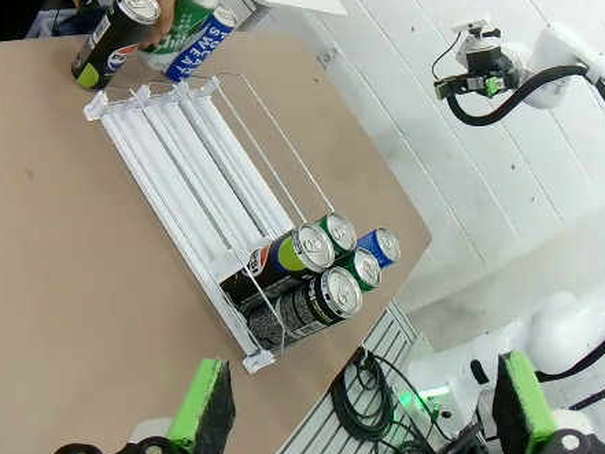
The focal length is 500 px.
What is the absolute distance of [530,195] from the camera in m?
1.890

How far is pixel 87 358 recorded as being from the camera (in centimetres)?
42.6

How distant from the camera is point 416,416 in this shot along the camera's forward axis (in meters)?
0.991

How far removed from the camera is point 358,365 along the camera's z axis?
3.052ft

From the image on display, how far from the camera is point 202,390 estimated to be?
12.2 cm

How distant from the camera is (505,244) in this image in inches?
78.37

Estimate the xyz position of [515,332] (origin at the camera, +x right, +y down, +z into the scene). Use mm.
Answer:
(424, 212, 919)

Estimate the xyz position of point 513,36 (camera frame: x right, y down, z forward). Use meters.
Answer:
(0.851, -0.756, 1.771)

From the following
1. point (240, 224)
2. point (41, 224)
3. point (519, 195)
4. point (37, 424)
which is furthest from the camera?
point (519, 195)

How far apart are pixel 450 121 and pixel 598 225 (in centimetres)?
75.3

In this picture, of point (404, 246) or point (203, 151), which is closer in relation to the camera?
point (203, 151)

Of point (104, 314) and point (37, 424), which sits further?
point (104, 314)

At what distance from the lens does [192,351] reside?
0.521m

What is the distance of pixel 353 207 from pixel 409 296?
148.4 cm

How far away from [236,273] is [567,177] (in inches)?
66.92

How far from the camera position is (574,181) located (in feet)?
5.857

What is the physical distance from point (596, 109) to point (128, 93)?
5.740 feet

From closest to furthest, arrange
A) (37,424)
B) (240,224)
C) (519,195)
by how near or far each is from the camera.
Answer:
(37,424) < (240,224) < (519,195)

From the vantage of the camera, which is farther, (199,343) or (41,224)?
(199,343)

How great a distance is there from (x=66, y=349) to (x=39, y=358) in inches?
1.17

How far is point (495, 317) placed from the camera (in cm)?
206.6

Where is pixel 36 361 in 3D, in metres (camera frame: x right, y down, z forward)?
(-0.235, 0.121, 0.388)

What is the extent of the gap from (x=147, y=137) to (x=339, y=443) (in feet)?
1.959
